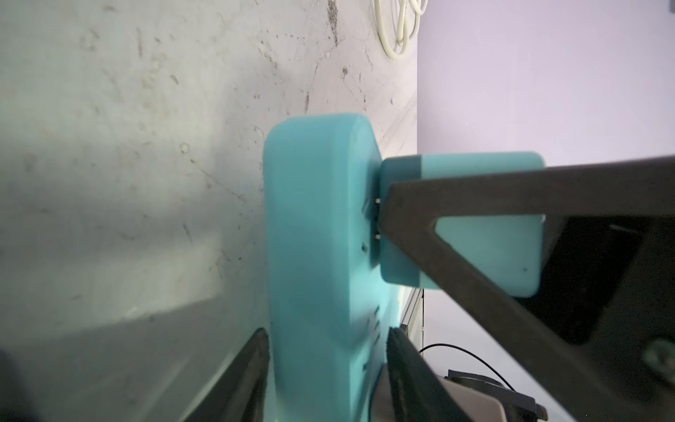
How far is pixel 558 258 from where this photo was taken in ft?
0.285

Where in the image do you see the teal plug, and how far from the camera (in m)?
(482, 245), 0.067 m

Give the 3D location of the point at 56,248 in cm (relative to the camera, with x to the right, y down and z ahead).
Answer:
(-6.5, 0.9, 5.6)

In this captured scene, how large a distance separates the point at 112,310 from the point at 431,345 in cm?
69.8

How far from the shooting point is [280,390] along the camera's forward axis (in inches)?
3.26

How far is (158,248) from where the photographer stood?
0.245 ft

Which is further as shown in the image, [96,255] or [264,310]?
[264,310]

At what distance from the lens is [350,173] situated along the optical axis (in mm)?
66

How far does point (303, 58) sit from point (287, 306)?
12.7cm

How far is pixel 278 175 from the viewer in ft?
0.236

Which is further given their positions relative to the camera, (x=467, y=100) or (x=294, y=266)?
(x=467, y=100)

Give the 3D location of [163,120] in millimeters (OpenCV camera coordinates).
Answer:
(-53, -26, 75)

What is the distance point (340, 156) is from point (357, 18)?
19.8cm

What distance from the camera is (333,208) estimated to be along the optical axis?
67 millimetres

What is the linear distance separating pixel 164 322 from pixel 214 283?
0.019 m

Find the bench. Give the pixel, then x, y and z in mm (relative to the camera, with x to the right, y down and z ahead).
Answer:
(127, 146), at (-58, -16, 67)

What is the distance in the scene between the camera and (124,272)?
0.067 m

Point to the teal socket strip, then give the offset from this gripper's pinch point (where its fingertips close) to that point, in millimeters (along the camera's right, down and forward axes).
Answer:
[314,237], offset (-4, -42, -24)

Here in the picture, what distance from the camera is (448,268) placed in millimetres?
65
